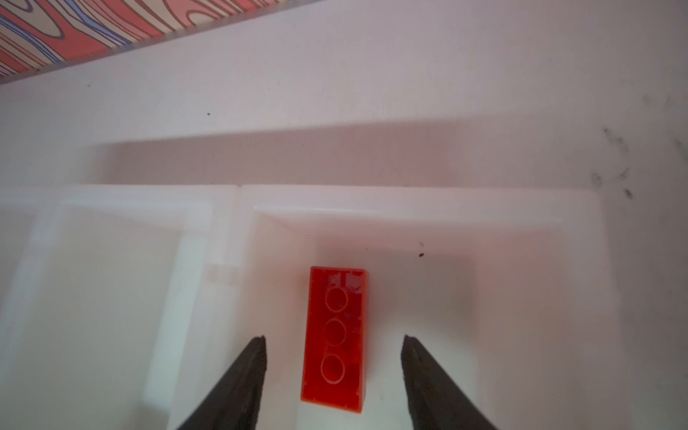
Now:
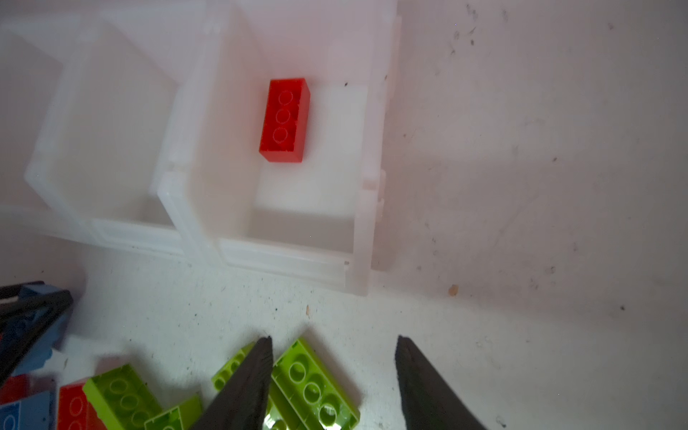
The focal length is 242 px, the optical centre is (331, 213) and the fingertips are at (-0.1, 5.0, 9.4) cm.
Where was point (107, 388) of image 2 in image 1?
out of view
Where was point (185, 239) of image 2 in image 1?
out of view
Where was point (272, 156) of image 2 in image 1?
[321, 405]
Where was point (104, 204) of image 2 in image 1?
out of view
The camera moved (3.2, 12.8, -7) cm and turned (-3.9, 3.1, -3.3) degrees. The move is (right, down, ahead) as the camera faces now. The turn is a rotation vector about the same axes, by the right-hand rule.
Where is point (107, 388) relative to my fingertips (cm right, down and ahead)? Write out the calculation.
Match in image 1: out of view, so can't triangulate
Depth by eye ≈ 19.0 cm
Right of the camera ≈ -17.6 cm
Down from the camera ≈ 13.0 cm
From the fingertips = (right, down, depth) - fingertips = (-17.6, 13.0, 19.0) - (-0.1, 5.0, 9.4) = (-17.5, 8.0, 9.6) cm
Would the fingertips close on that exact spot? no
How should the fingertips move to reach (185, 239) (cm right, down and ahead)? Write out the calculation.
Match in image 1: out of view, so can't triangulate
Depth by eye ≈ 16.7 cm
Right of the camera = (x - centre x) × depth / focal length = (185 - 331) × 16.7 / 242 = -10.1 cm
Down from the camera = (y - centre y) × depth / focal length = (239 - 213) × 16.7 / 242 = 1.8 cm
From the fingertips = (right, down, depth) - fingertips = (-10.1, 1.8, 16.7) - (-0.1, 5.0, 9.4) = (-10.0, -3.2, 7.3) cm
Would the fingertips close on that exact spot? no
